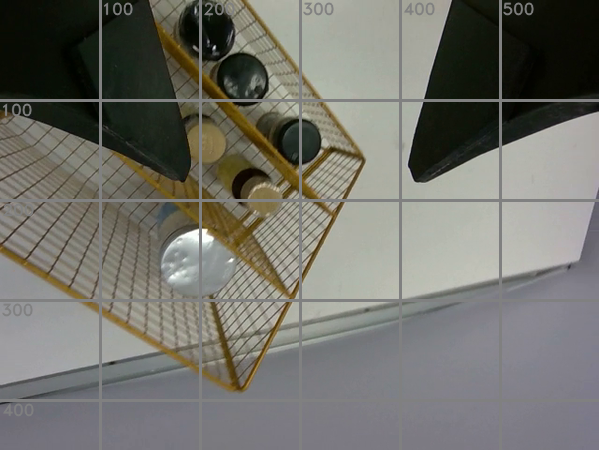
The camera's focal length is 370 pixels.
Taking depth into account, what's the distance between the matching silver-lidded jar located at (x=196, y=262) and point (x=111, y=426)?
Around 289 millimeters.
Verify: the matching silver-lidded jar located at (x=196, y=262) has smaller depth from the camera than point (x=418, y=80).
yes
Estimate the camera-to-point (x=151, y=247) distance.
Point (x=151, y=247) sits about 445 millimeters away.
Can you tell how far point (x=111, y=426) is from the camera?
Maybe 424 millimeters.
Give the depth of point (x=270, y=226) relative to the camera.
497 millimeters from the camera.
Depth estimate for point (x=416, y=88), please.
Roughly 509 millimeters from the viewpoint.
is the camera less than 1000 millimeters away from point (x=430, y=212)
yes
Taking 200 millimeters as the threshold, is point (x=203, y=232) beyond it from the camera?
yes
